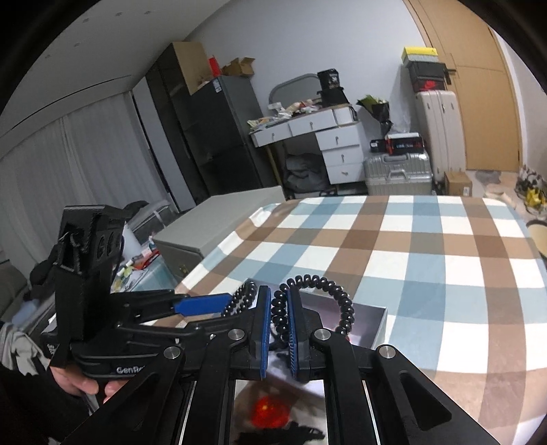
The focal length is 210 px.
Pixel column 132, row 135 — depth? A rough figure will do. 2.5 m
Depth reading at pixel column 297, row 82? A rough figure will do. 1.6 m
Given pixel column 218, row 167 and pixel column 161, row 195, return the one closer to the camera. pixel column 218, row 167
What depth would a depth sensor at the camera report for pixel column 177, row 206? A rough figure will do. 3.1 m
